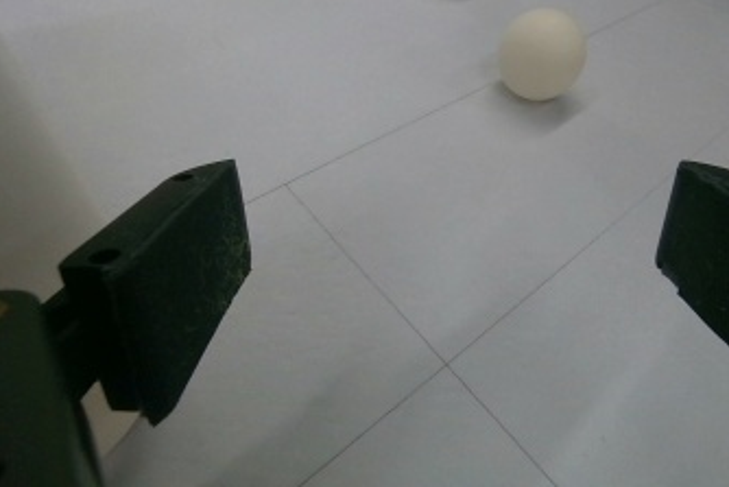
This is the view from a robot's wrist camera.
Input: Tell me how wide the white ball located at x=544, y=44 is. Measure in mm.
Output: 37 millimeters
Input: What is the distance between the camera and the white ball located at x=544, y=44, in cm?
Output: 20.2 centimeters
